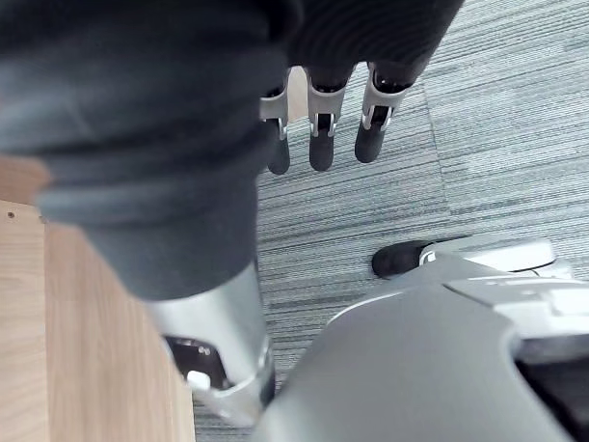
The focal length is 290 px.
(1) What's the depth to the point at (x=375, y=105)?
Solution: 146 mm
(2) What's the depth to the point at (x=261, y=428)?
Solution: 71 mm
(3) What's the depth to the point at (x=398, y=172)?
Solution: 581 mm
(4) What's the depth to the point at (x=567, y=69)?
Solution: 521 mm
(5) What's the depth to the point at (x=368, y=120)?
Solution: 158 mm
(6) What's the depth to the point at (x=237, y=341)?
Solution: 69 mm
